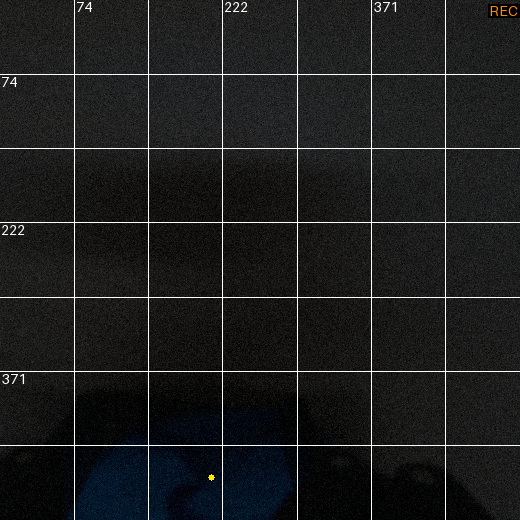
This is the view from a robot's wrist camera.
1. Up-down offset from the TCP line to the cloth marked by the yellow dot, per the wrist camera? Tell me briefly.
0.7 inches down in the tool frame.
